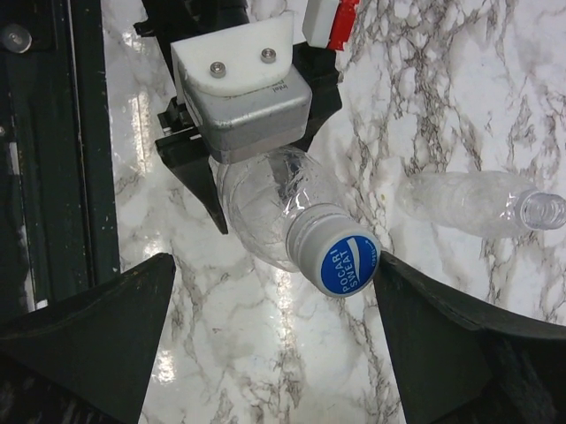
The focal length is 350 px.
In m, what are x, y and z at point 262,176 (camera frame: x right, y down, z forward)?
(-0.010, -0.017, 0.156)

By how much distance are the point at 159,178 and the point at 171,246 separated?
0.268 ft

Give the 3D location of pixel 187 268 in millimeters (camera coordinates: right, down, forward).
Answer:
(-121, 68, 425)

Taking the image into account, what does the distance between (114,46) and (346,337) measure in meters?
0.457

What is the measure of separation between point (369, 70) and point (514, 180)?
229 mm

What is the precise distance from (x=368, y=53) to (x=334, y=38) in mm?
348

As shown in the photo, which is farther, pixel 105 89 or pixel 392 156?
pixel 392 156

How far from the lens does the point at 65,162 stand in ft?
1.303

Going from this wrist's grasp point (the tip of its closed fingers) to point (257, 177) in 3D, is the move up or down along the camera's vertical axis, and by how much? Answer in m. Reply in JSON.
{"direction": "up", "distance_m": 0.036}

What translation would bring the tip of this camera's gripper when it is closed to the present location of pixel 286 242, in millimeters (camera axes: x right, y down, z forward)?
(7, -7, 1)

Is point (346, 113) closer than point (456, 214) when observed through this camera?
No

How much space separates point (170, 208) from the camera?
417 mm

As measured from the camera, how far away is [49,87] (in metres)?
0.387

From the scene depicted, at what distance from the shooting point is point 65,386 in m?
0.077

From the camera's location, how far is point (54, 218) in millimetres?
400

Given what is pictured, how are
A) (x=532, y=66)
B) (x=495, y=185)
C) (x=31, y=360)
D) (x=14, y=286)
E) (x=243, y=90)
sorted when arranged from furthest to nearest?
1. (x=532, y=66)
2. (x=14, y=286)
3. (x=495, y=185)
4. (x=243, y=90)
5. (x=31, y=360)

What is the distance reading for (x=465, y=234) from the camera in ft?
1.557

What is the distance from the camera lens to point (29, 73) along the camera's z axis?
38.1 cm

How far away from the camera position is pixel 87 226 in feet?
1.345

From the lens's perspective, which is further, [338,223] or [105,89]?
[105,89]

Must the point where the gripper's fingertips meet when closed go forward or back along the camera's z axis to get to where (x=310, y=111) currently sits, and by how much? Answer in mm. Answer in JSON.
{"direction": "forward", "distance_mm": 47}

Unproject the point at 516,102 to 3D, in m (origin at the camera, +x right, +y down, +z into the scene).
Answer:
(0.315, -0.151, 0.468)

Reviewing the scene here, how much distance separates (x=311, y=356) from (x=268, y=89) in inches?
16.08

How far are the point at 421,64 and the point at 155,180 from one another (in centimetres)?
36.6

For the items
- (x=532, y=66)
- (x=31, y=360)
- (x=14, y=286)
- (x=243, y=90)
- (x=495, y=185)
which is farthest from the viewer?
(x=532, y=66)

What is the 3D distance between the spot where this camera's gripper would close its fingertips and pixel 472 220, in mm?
237

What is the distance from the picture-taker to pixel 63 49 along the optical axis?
386 mm
